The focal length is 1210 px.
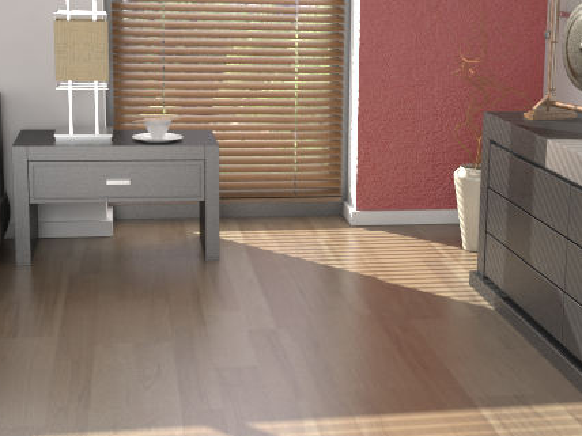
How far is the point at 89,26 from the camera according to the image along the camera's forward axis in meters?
4.37

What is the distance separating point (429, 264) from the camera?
4413 mm

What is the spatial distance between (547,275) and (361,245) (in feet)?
4.58

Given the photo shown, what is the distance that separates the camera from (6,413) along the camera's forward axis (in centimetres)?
298

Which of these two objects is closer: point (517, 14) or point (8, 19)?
point (8, 19)

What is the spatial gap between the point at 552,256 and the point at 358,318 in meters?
0.69

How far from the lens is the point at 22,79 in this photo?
467 cm

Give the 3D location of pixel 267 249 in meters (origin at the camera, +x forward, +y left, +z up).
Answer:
(4.63, 0.09, -0.12)

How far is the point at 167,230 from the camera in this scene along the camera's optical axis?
494 cm

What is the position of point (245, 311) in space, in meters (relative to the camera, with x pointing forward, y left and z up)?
(3.81, 0.14, -0.29)

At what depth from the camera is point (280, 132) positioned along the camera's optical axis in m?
5.14

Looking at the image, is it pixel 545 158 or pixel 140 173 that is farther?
pixel 140 173

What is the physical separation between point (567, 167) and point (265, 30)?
2.17 meters

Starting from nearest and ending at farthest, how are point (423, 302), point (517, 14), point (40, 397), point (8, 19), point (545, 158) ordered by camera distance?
point (40, 397)
point (545, 158)
point (423, 302)
point (8, 19)
point (517, 14)

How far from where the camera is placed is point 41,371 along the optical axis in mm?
3278

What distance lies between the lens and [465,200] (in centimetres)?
455

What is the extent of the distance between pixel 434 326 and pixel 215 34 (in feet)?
6.15

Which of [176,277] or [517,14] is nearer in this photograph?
[176,277]

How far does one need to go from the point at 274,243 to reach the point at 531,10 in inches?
57.5

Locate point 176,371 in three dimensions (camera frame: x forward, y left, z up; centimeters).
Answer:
(327, 30, -41)

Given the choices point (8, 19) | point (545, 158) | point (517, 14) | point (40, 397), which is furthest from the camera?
point (517, 14)

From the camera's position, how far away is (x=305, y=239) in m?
4.79

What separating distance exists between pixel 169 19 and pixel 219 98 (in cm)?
38
